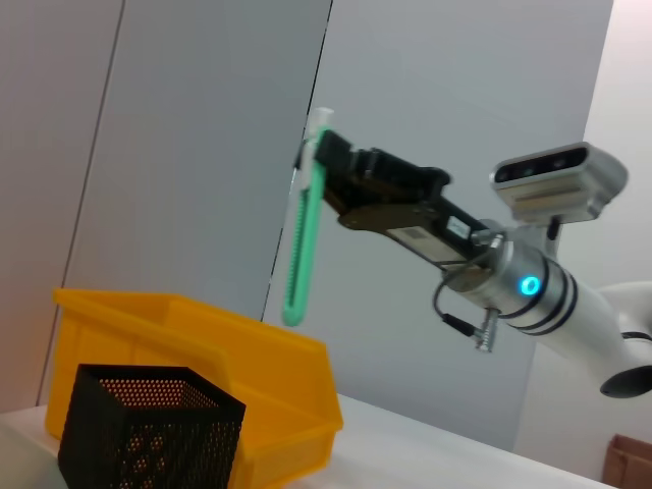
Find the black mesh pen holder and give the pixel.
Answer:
(149,437)

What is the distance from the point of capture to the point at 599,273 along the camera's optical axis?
7.691ft

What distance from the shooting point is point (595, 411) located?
239.8cm

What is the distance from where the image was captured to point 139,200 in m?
0.640

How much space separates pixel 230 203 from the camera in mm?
796

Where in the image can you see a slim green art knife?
(303, 235)

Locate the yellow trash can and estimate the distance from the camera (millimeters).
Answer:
(255,366), 554 millimeters

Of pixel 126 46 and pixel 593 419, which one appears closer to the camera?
pixel 126 46

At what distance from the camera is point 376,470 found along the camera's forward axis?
602 mm

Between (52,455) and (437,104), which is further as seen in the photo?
(437,104)

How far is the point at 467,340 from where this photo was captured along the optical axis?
89.9cm

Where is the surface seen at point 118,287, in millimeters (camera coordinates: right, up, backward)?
(-206, -41, -641)

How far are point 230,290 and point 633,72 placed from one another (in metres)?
2.067

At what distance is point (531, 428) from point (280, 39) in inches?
81.90

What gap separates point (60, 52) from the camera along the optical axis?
0.519 meters

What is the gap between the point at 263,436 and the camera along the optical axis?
53.5cm

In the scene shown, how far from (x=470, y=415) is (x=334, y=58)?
56.1 cm

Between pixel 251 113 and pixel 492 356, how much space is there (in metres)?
0.480

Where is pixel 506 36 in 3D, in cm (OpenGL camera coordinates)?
(27.0, 30.4, -89.9)
